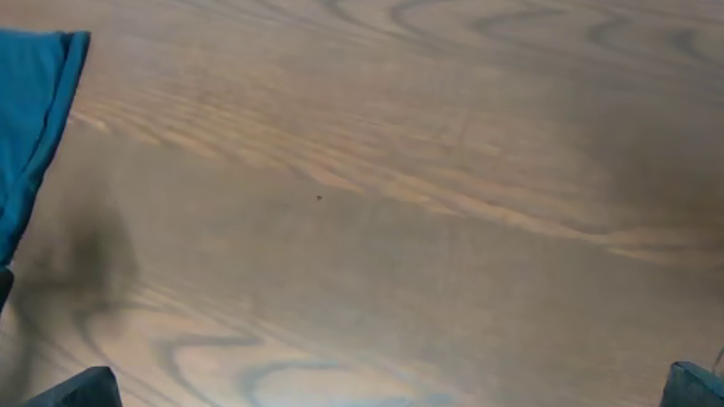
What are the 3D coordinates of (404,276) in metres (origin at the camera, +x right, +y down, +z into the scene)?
(0.044, 0.074, 0.558)

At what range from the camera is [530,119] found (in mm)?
601

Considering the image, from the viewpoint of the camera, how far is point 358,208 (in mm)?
596

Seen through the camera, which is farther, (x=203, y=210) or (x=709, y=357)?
(x=203, y=210)

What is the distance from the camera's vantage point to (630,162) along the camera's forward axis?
1.840ft

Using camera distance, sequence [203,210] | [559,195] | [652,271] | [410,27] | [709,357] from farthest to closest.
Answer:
[410,27]
[203,210]
[559,195]
[652,271]
[709,357]

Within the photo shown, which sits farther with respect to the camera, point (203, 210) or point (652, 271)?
point (203, 210)

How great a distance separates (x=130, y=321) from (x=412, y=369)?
30.6 centimetres

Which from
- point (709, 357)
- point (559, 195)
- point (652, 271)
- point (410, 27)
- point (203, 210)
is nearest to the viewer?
point (709, 357)

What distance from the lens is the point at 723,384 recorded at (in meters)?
0.08

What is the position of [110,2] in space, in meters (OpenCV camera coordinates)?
(-0.354, -0.283, 0.787)

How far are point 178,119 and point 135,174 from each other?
0.278ft

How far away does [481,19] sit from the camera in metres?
0.66

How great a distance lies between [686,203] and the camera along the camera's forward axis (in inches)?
21.01

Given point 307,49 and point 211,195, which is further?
point 307,49

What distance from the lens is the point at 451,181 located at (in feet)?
1.93

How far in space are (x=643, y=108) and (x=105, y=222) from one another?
620 millimetres

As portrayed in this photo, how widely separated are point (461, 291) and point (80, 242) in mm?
438

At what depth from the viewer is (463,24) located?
2.181ft

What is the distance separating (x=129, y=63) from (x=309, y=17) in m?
0.25

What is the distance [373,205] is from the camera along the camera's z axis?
1.951 ft

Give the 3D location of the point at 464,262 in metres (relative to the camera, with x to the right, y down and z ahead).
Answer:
(0.105, 0.060, 0.552)

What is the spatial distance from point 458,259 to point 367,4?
0.36m
